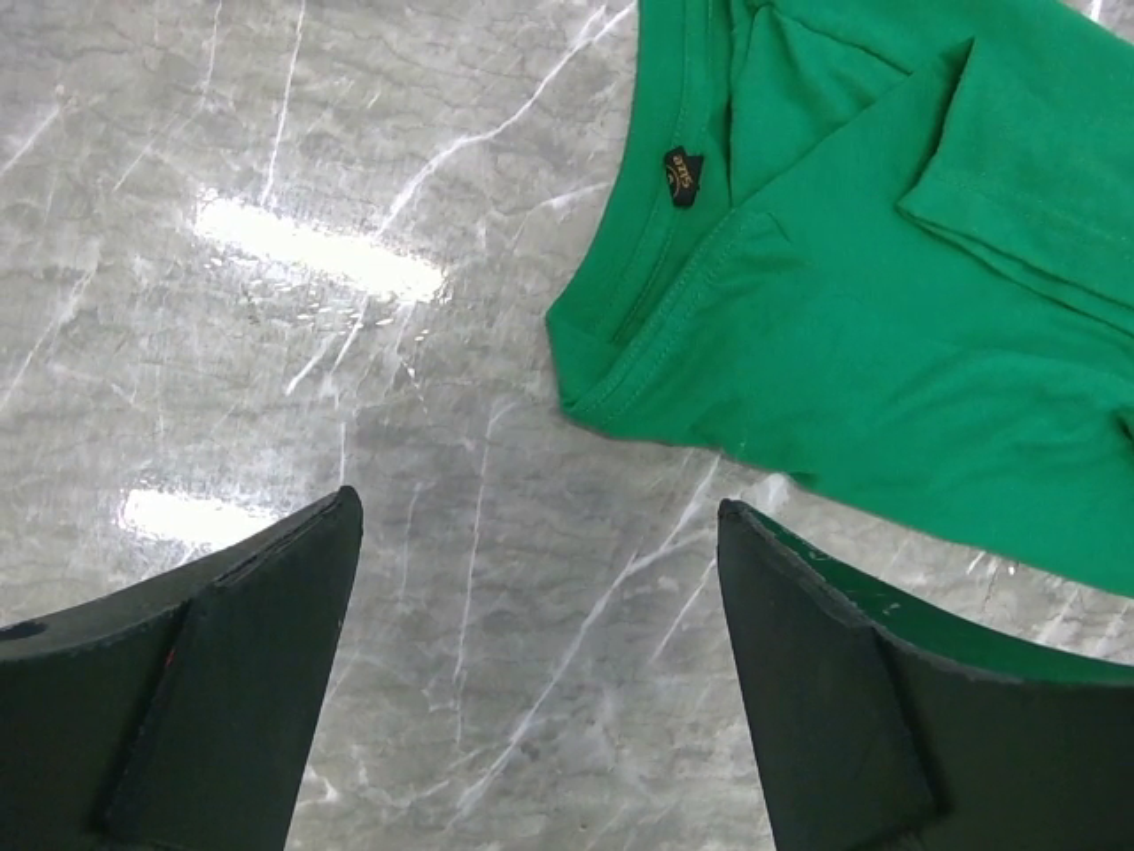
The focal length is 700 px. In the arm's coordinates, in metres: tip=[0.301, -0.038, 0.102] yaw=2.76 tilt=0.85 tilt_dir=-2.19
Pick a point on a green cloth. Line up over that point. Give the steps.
Green cloth: pixel (883, 309)
Where the gripper would land: (481, 465)
Error right in the image ≈ 0.144 m
Error up in the image ≈ 0.055 m
Image right, in the arm's axes = (cos(yaw), sin(yaw)) = (cos(2.76), sin(2.76)) = (-0.928, 0.372)
Image up, in the arm's axes = (-sin(yaw), cos(yaw)) = (-0.372, -0.928)
Move = error right × image right + error up × image up = 0.144 × (-0.928, 0.372) + 0.055 × (-0.372, -0.928) = (-0.154, 0.003) m
Goal = tip + move = (0.301, -0.038) + (-0.154, 0.003) = (0.147, -0.035) m
Length of the move = √((-0.154)² + 0.003²) = 0.154 m
Lined up before moving (within 0.02 m)? 0.154 ≥ 0.02, so no
